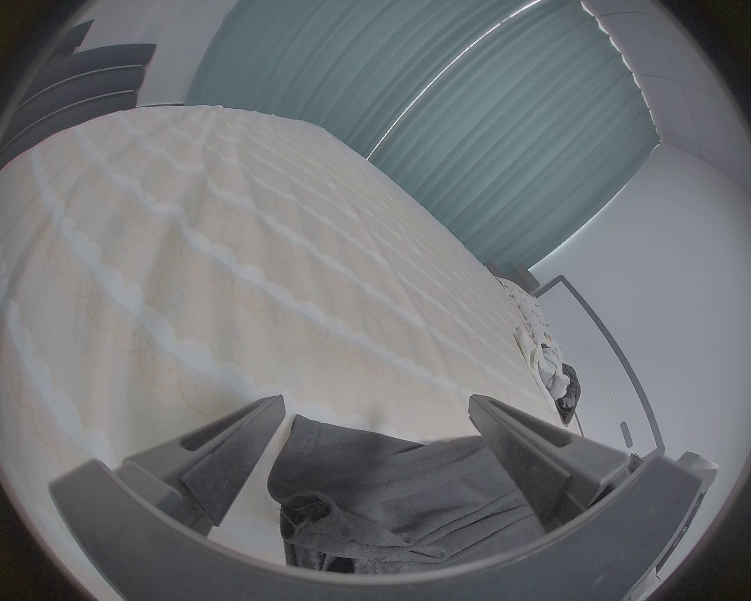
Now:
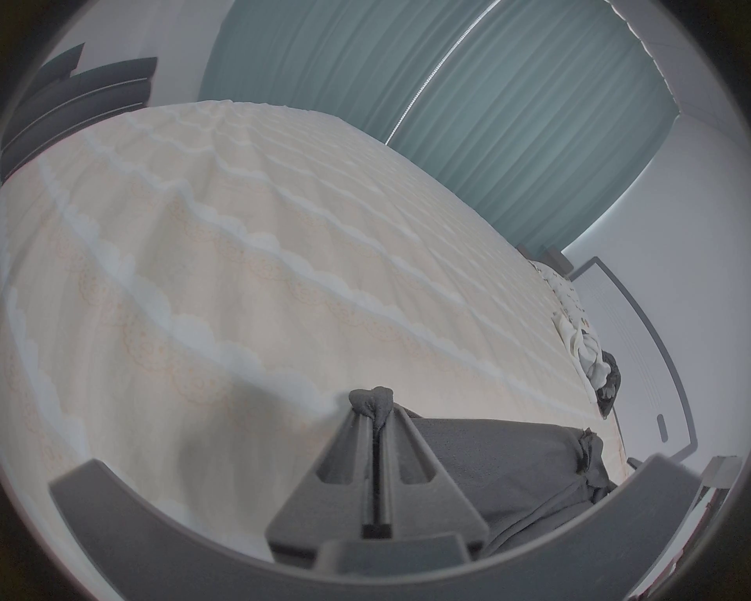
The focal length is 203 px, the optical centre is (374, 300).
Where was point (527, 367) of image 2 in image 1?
[483, 381]
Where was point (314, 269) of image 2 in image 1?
[294, 298]
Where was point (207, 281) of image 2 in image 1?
[205, 310]
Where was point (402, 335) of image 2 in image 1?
[367, 356]
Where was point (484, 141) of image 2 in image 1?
[462, 162]
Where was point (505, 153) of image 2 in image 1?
[482, 175]
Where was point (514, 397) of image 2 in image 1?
[467, 408]
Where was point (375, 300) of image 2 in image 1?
[345, 325]
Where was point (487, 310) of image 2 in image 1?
[447, 330]
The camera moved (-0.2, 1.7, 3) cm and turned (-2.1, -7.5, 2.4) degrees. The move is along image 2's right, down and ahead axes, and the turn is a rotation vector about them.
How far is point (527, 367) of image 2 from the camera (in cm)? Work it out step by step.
Same point in image 1: (483, 381)
Lens distortion: too large to triangulate
Estimated depth ≈ 24.5 cm
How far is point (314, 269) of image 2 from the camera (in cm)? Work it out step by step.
Same point in image 1: (294, 298)
Lens distortion: small
Corrected for the turn = (294, 298) rotated by (2.1, 7.5, -2.4) degrees = (323, 293)
Shift in y = 293 - 269 = 24 px
Pixels from centre = 293 - 300 = -7 px
Depth = (focal length * move down - pixels from centre * move ahead) / shift = (203 * 1.7 - (-7) * 3) / 24 = (345.1 - (-21)) / 24 = 366.1 / 24 = 15.3 cm
